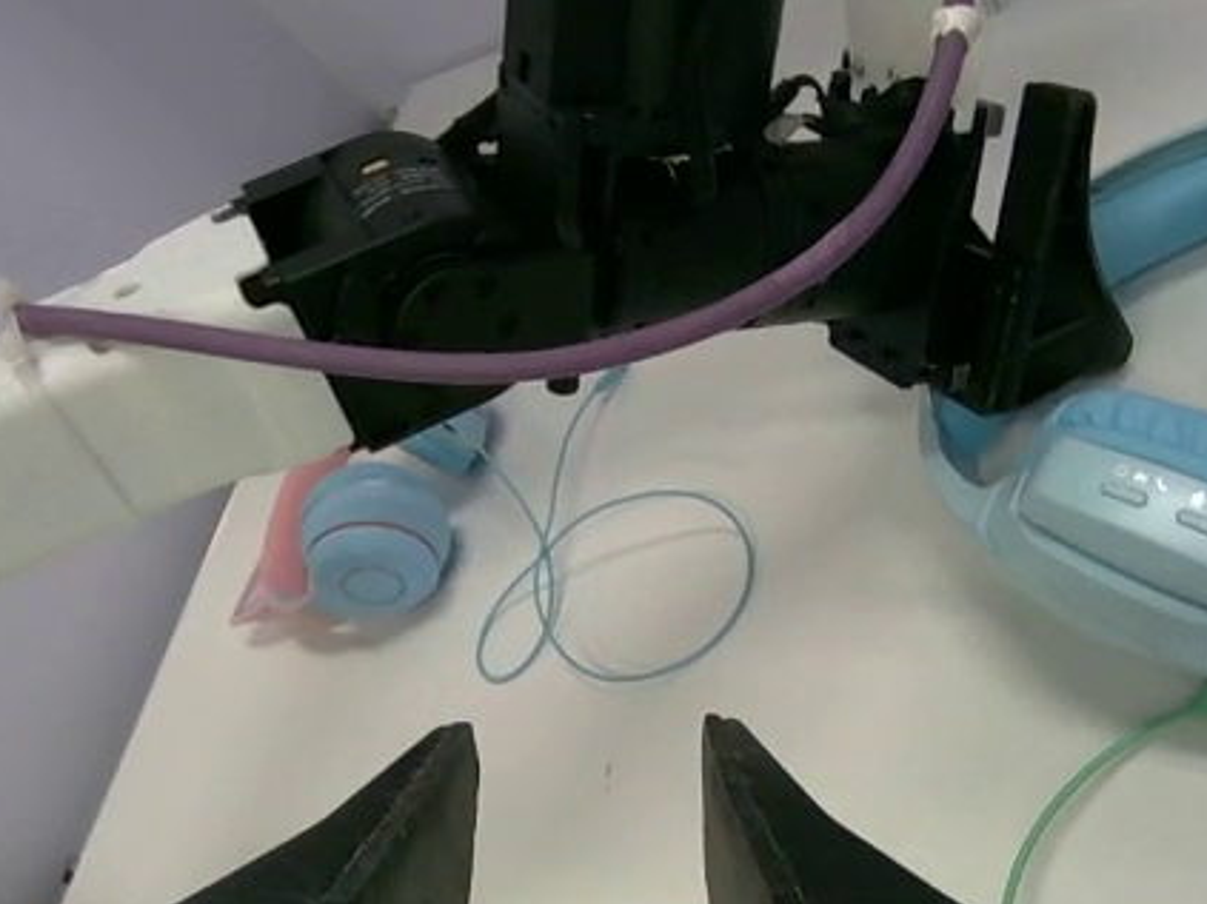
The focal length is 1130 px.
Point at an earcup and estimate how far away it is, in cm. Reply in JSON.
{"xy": [378, 526], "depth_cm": 56.7}
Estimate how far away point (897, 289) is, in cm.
34.5
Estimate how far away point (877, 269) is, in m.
0.338
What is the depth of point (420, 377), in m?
0.276
